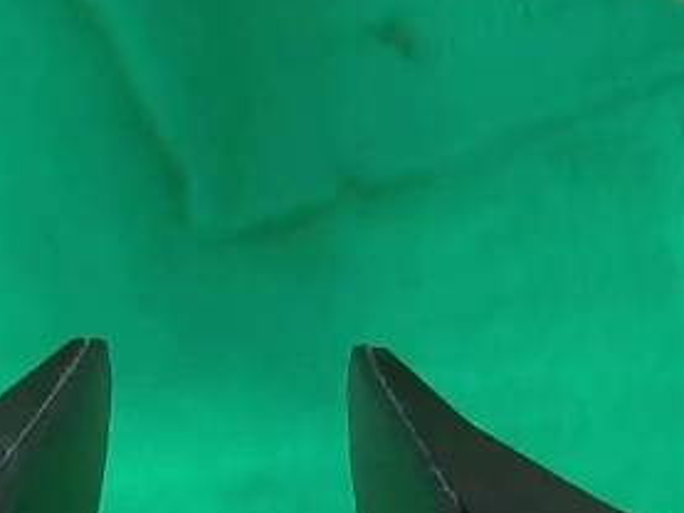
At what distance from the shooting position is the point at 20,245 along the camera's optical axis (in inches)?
6.46

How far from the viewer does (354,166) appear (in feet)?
0.520

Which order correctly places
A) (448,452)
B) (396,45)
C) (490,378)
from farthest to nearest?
1. (490,378)
2. (396,45)
3. (448,452)

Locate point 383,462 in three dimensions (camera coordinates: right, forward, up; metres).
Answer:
(0.005, 0.113, -0.024)

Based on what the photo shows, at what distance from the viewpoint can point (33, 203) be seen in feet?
0.529

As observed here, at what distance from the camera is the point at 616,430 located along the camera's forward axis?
0.177m

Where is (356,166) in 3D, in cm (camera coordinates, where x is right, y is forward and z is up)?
(0.2, 15.8, 1.5)

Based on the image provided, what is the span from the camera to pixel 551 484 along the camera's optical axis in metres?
0.094

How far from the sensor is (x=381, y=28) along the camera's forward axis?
0.150m

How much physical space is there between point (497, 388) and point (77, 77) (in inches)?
3.53

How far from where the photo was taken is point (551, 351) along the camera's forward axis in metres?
0.171

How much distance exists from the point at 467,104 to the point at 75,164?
6.5 cm

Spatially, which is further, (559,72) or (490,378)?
(490,378)

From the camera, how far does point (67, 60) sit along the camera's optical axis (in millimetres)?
152

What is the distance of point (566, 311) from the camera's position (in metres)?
0.168

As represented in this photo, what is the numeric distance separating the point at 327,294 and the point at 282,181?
2.2 cm

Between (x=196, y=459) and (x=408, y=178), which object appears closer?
(x=408, y=178)

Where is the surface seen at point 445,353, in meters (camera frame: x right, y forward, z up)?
(0.018, 0.171, -0.017)

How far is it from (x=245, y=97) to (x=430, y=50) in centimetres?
3.0

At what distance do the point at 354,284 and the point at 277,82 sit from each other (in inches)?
1.46

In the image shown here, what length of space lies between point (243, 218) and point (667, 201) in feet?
0.225

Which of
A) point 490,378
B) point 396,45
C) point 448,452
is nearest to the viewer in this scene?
point 448,452
